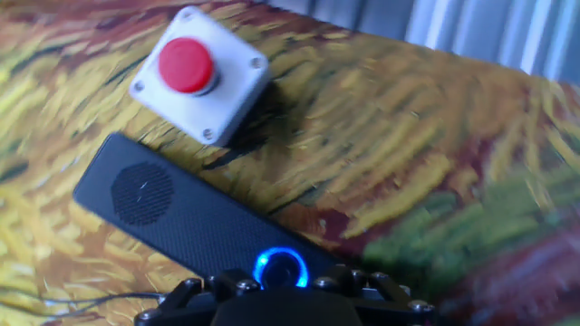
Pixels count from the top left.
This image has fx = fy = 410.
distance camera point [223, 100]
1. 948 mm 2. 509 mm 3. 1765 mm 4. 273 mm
4.
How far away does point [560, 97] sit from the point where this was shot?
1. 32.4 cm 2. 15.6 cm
1.
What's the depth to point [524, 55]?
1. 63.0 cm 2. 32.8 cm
2.
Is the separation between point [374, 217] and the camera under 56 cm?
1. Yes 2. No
1.
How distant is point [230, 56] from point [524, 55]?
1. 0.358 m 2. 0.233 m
2.
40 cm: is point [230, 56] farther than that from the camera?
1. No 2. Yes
1.
